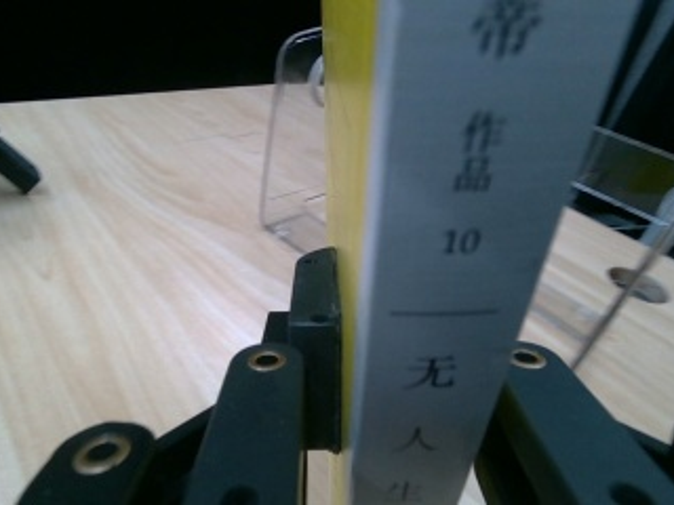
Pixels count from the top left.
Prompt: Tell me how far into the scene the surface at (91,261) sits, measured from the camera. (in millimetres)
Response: 299 millimetres

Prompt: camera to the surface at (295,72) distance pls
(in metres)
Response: 0.309 metres

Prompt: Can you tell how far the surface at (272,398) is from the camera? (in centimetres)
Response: 6.3 centimetres

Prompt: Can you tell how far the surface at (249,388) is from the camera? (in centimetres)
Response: 6.4 centimetres

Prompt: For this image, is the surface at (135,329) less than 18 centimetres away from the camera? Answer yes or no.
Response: no

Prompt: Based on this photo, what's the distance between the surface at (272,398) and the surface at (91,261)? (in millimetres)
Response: 282 millimetres

